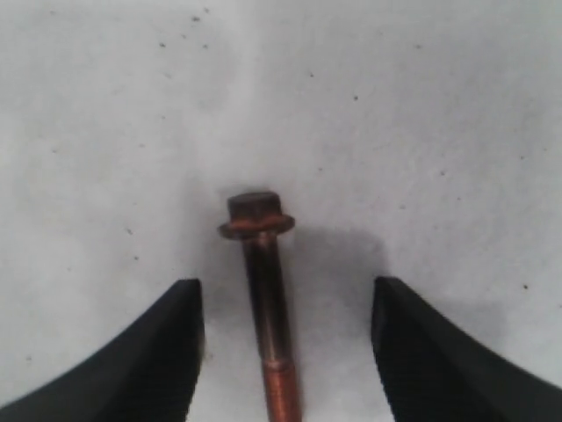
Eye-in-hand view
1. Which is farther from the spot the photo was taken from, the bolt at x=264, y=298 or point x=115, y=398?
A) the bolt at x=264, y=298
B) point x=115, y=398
A) the bolt at x=264, y=298
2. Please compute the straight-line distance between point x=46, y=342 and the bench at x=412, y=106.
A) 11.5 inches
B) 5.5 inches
B) 5.5 inches
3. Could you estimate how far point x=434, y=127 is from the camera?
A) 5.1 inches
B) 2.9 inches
A) 5.1 inches
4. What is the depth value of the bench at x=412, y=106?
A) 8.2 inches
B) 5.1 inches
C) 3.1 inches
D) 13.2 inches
B) 5.1 inches
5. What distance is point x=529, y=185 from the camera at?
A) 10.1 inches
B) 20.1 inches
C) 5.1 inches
C) 5.1 inches
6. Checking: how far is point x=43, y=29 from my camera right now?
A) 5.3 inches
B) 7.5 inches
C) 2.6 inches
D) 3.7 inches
A) 5.3 inches
